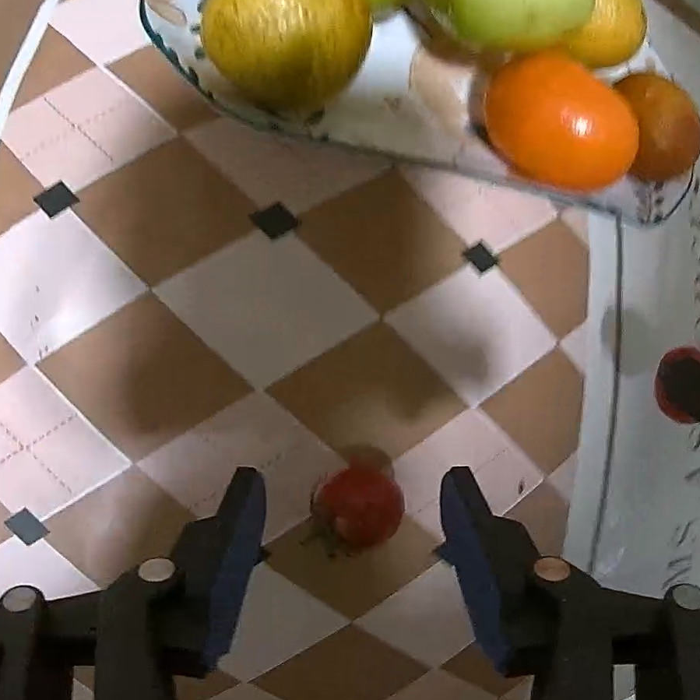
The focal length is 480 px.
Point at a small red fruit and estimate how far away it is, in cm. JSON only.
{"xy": [357, 507], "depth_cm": 14.7}
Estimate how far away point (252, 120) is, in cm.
13.5
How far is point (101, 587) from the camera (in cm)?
14.2
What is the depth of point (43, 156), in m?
0.140
